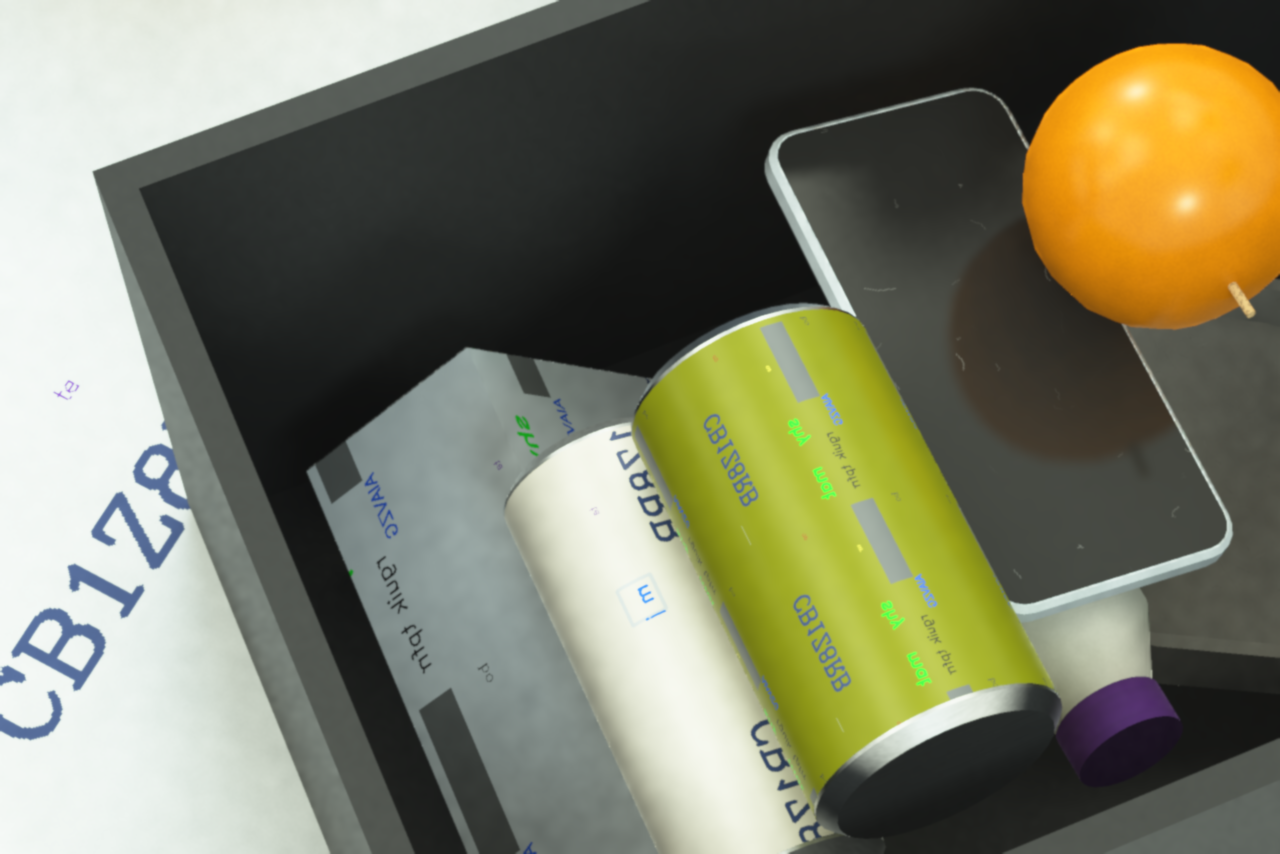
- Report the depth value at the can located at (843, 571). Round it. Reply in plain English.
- The can located at (843, 571) appears at a camera distance of 87 cm.
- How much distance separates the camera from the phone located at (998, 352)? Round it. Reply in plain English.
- From where the picture was taken, the phone located at (998, 352) is about 96 cm away.
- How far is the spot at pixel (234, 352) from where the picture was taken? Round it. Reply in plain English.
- The camera's distance to the spot at pixel (234, 352) comes out to 101 cm.
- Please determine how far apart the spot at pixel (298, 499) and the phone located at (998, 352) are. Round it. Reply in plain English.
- The distance from the spot at pixel (298, 499) to the phone located at (998, 352) is 26 cm.
